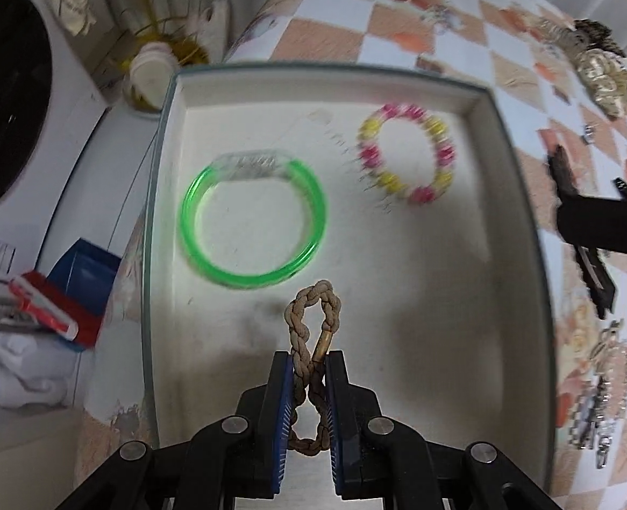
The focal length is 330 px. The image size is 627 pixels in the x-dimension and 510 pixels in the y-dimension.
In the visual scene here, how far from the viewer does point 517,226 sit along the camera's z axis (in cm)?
17.8

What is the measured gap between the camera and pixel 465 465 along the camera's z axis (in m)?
0.061

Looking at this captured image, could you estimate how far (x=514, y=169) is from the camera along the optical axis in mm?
176

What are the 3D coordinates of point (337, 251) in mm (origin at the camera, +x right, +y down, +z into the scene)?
(13, -2, 178)

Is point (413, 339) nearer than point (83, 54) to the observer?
Yes

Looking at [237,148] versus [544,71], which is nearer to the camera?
[237,148]

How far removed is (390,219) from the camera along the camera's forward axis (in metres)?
0.186

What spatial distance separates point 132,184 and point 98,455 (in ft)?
2.570

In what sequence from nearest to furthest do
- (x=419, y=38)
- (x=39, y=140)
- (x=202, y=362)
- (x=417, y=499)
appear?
(x=417, y=499), (x=202, y=362), (x=419, y=38), (x=39, y=140)

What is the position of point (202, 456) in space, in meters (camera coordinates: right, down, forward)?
(-0.025, 0.045, 0.062)

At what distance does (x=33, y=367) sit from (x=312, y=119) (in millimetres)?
727

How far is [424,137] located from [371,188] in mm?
59

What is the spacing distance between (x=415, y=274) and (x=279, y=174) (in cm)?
9.5

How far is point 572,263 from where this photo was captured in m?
0.201

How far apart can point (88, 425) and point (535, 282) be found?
0.921 ft

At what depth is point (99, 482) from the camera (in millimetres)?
49

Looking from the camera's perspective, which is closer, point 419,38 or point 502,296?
point 502,296

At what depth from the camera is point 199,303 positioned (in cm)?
16.5

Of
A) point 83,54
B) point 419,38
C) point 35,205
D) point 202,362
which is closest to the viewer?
point 202,362

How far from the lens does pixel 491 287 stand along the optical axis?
0.601 feet

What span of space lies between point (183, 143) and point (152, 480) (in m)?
0.185

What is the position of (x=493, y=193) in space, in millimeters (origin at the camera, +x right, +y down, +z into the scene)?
(121, -43, 198)

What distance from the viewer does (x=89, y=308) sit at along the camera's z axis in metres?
0.674
